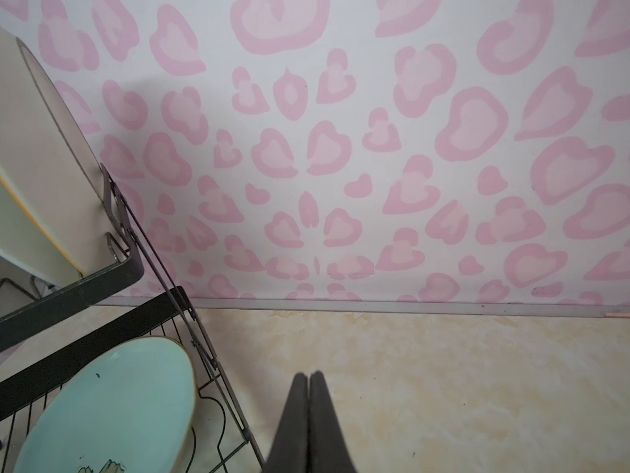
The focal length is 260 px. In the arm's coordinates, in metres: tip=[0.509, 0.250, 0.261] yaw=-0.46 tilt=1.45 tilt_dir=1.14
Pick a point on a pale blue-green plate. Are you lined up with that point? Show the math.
Pale blue-green plate: pixel (118, 416)
Going straight down, the gripper lands: below the picture
Error right in the picture ~ -0.268 m
Error up in the picture ~ 0.105 m
Picture right, in the arm's axes = (cos(yaw), sin(yaw)) = (cos(-0.46), sin(-0.46)) = (0.896, -0.444)
Picture up, in the arm's axes = (-sin(yaw), cos(yaw)) = (0.444, 0.896)
Move = error right * picture right + error up * picture up = -0.268 * (0.896, -0.444) + 0.105 * (0.444, 0.896) = (-0.194, 0.213) m
Goal = tip + move = (0.509, 0.250) + (-0.194, 0.213) = (0.315, 0.463) m
Length of the move = sqrt((-0.194)**2 + 0.213**2) = 0.288 m
Lined up (within 0.02 m)? 0.288 >= 0.02, so no
